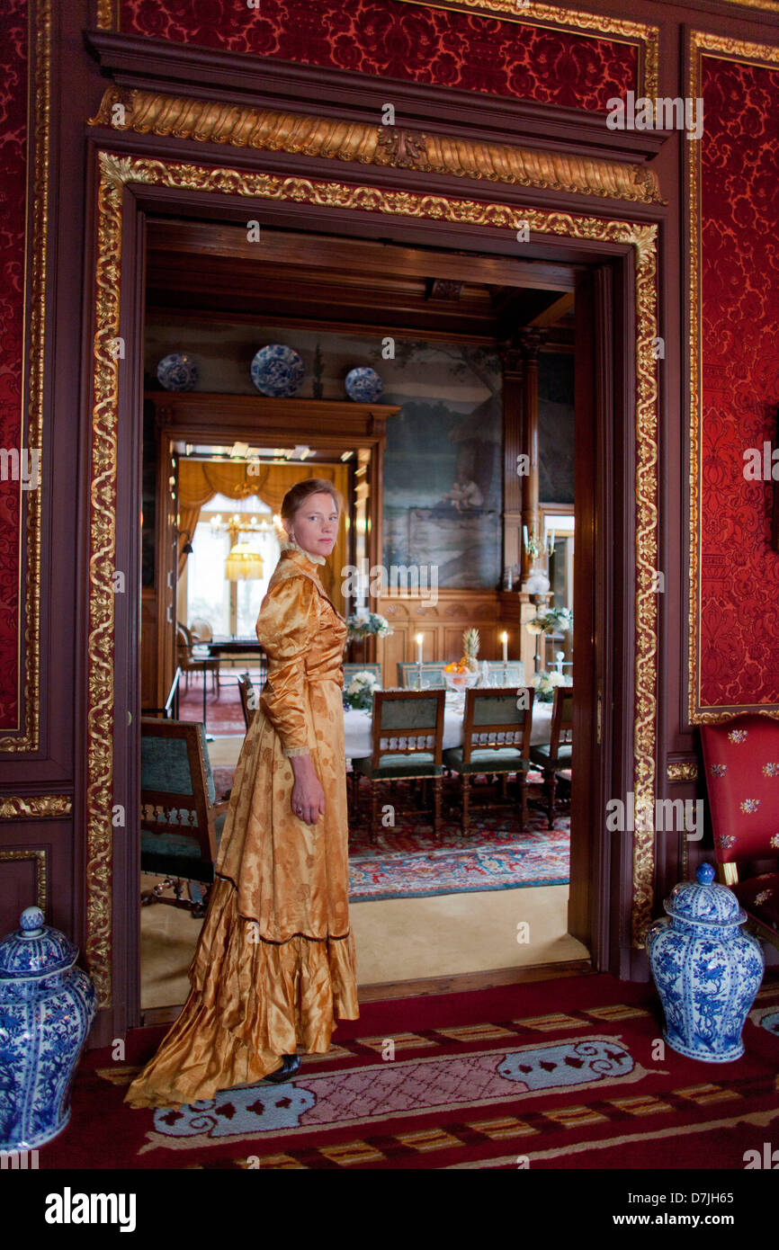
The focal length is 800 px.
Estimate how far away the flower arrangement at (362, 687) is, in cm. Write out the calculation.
Edges: (362, 669), (362, 709)
Physical size ~ 25.7 cm
Size in the image = 709 - 669 = 40 px
Depth = focal length * physical size / size in the image = 800 * 25.7 / 40 = 514.0 cm
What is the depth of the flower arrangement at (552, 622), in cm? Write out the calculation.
Edges: (526, 623), (573, 621)
Physical size ~ 33.9 cm
Size in the image = sqrt((573 - 526)**2 + (623 - 621)**2) = 47 px
Depth = focal length * physical size / size in the image = 800 * 33.9 / 47 = 577.0 cm
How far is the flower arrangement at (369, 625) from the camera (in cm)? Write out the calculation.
Edges: (347, 630), (392, 628)
Physical size ~ 35.4 cm
Size in the image = sqrt((392 - 347)**2 + (630 - 628)**2) = 45 px
Depth = focal length * physical size / size in the image = 800 * 35.4 / 45 = 629.3 cm
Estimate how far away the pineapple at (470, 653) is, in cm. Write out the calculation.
Edges: (472, 627), (468, 672)
Physical size ~ 33.2 cm
Size in the image = sqrt((472 - 468)**2 + (672 - 627)**2) = 45 px
Depth = focal length * physical size / size in the image = 800 * 33.2 / 45 = 590.2 cm
